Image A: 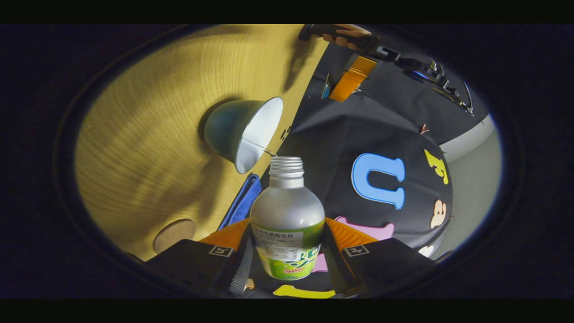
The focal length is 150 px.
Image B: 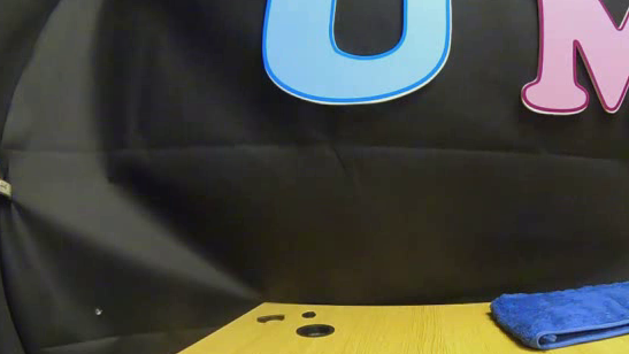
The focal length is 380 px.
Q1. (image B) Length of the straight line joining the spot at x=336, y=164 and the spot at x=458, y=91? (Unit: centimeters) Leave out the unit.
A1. 22.3

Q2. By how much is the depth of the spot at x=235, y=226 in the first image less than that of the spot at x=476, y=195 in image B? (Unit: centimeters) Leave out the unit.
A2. 41.3

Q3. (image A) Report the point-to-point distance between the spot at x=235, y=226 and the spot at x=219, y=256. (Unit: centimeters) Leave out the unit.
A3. 5.1

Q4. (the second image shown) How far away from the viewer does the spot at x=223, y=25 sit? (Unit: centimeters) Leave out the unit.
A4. 56.4

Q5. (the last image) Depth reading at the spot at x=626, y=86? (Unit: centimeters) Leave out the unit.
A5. 43.5

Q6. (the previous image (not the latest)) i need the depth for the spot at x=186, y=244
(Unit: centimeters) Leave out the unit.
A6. 6.3

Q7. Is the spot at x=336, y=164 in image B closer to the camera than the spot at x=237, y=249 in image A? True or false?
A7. false

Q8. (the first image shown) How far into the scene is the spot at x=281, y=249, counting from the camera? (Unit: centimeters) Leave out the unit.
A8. 9.5

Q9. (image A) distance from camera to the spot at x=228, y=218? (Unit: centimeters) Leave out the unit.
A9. 27.6

